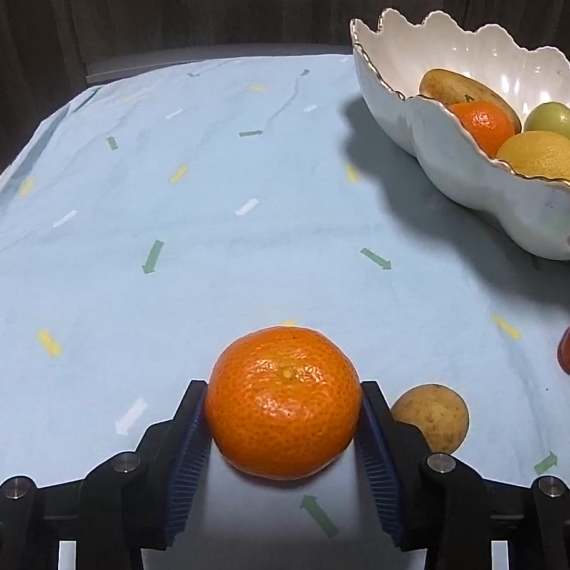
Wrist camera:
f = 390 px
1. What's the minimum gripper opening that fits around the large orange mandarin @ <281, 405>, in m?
0.041 m
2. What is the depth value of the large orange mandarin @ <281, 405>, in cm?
9.1 cm
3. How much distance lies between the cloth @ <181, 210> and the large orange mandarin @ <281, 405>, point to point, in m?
0.120 m
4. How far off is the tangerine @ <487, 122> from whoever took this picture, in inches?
6.7 in
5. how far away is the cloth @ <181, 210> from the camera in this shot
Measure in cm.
17.8 cm
